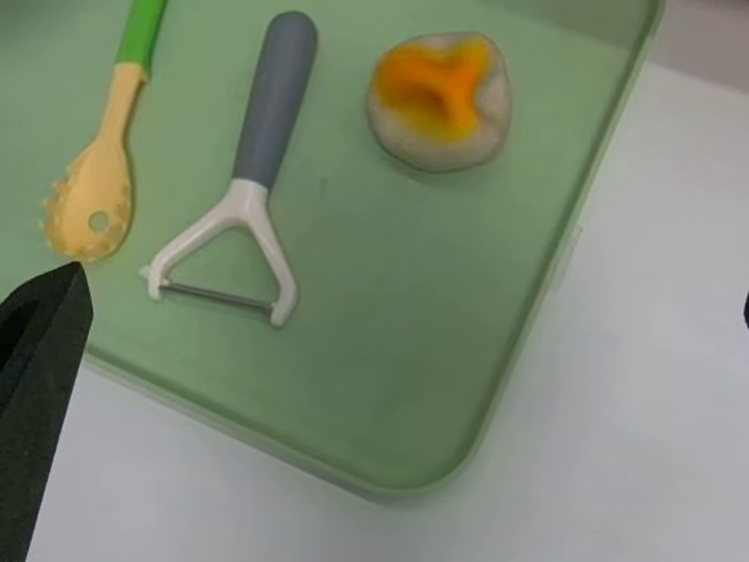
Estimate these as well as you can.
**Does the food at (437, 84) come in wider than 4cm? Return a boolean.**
true

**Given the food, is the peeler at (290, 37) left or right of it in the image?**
left

